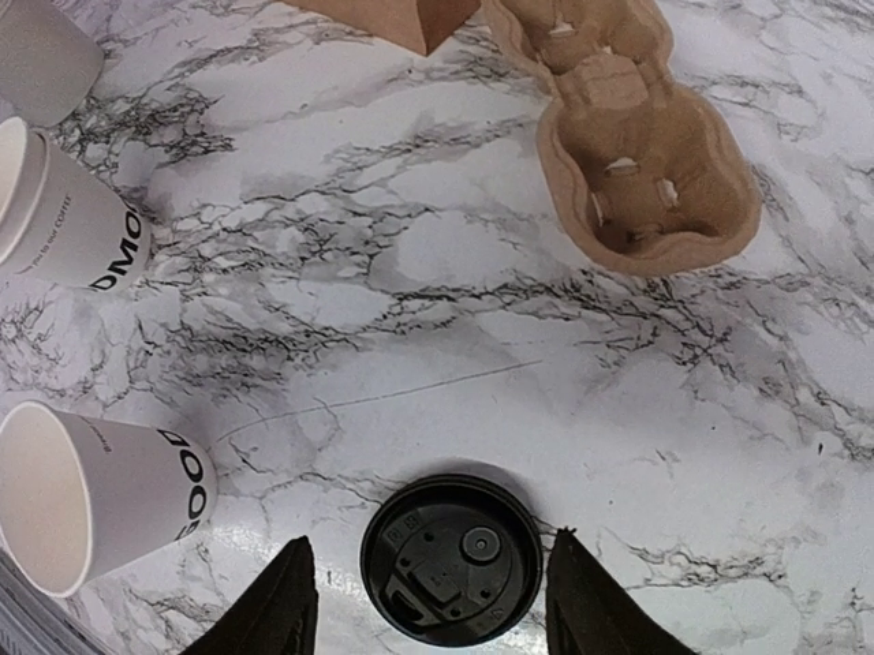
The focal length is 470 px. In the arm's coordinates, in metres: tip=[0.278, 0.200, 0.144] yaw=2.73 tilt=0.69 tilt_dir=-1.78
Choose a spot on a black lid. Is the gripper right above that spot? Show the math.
Black lid: pixel (451, 560)
Spot straight below the gripper: (471, 490)
Offset right in the image ≈ -0.009 m
Offset up in the image ≈ -0.034 m
Image right, in the arm's axes = (cos(yaw), sin(yaw)) = (cos(2.73), sin(2.73)) = (-0.916, 0.400)
Image up, in the arm's axes = (-sin(yaw), cos(yaw)) = (-0.400, -0.916)
Move = offset right × image right + offset up × image up = -0.009 × (-0.916, 0.400) + (-0.034) × (-0.400, -0.916) = (0.022, 0.028) m
New position = tip + move = (0.278, 0.200) + (0.022, 0.028) = (0.300, 0.228) m
Length of the move = √(0.022² + 0.028²) = 0.036 m
Lined up (within 0.02 m)? 0.036 ≥ 0.02, so no
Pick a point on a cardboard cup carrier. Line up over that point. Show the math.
Cardboard cup carrier: pixel (642, 150)
Spot straight below the gripper: (471, 490)
Offset right in the image ≈ 0.102 m
Offset up in the image ≈ 0.171 m
Image right, in the arm's axes = (cos(yaw), sin(yaw)) = (cos(2.73), sin(2.73)) = (-0.916, 0.400)
Image up, in the arm's axes = (-sin(yaw), cos(yaw)) = (-0.400, -0.916)
Move = offset right × image right + offset up × image up = 0.102 × (-0.916, 0.400) + 0.171 × (-0.400, -0.916) = (-0.162, -0.116) m
New position = tip + move = (0.278, 0.200) + (-0.162, -0.116) = (0.116, 0.084) m
Length of the move = √((-0.162)² + (-0.116)²) = 0.199 m
Lined up to begin with (within 0.02 m)? 0.199 ≥ 0.02, so no
